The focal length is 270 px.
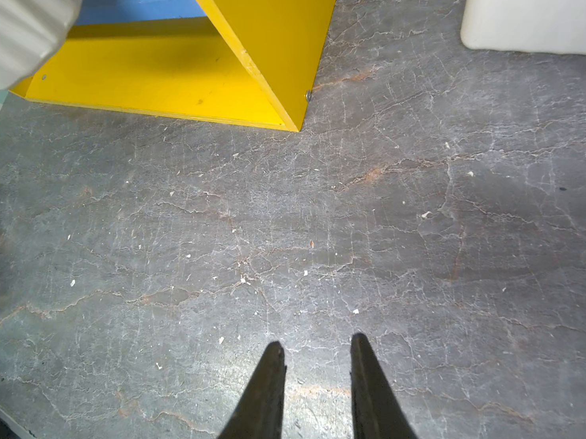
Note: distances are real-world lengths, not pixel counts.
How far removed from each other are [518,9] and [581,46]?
0.198ft

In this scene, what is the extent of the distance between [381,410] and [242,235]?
0.739 ft

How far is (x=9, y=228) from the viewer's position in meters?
0.423

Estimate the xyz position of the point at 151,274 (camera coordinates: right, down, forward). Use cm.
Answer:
(-15.4, 5.6, 30.7)

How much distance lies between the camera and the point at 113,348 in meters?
0.306

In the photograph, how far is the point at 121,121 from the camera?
1.252 feet

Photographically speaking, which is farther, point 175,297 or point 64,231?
point 64,231

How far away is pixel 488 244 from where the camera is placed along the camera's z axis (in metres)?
0.194

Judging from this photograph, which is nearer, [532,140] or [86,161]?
[532,140]

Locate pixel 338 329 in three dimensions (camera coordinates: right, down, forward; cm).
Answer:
(3.9, 8.6, 22.3)

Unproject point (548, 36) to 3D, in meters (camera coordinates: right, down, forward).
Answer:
(0.193, -0.129, 0.183)

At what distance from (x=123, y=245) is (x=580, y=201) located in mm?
437

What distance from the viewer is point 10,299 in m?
0.386

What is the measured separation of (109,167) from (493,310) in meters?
0.447

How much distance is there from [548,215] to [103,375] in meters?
0.437

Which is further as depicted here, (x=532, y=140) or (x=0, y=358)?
(x=0, y=358)

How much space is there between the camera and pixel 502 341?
180 millimetres

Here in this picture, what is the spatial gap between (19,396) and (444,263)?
0.489 m

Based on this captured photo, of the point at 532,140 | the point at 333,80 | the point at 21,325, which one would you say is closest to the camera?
the point at 532,140

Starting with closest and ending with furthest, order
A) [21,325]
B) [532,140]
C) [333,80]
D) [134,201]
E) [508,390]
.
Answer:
[508,390] → [532,140] → [333,80] → [134,201] → [21,325]

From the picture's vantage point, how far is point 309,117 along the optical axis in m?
0.274

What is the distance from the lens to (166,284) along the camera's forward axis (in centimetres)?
29.8

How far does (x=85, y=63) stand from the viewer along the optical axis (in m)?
0.427
